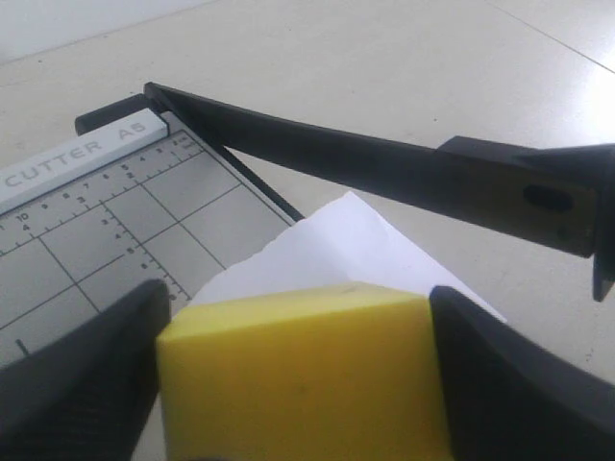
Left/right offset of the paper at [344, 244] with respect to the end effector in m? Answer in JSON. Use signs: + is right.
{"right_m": 0.023}
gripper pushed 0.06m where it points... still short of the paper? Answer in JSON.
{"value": true}
